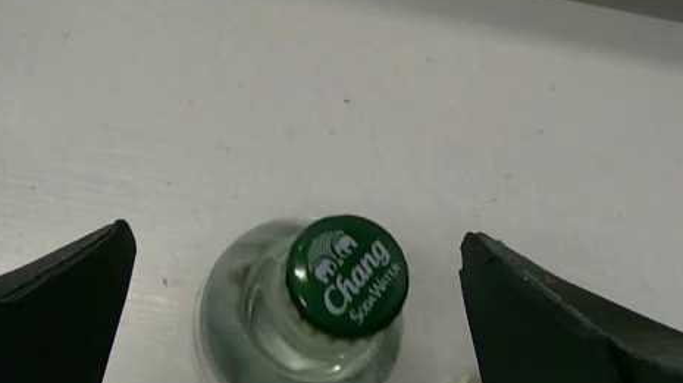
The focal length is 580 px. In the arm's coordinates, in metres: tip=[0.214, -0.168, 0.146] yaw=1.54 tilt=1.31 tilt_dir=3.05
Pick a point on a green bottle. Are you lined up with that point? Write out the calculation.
Green bottle: pixel (298, 305)
Spot straight below the gripper: (295, 242)
Offset right in the picture ≈ -0.003 m
Offset up in the picture ≈ -0.021 m
Picture right, in the arm's axes = (cos(yaw), sin(yaw)) = (cos(1.54), sin(1.54)) = (0.031, 1.000)
Picture up, in the arm's axes = (-sin(yaw), cos(yaw)) = (-1.000, 0.031)
Move = offset right × picture right + offset up × picture up = -0.003 × (0.031, 1.000) + (-0.021) × (-1.000, 0.031) = (0.021, -0.004) m
Target = tip + move = (0.214, -0.168) + (0.021, -0.004) = (0.235, -0.172) m
Distance to move = √(0.021² + (-0.004)²) = 0.021 m
Lined up (within 0.02 m)? 0.021 ≥ 0.02, so no
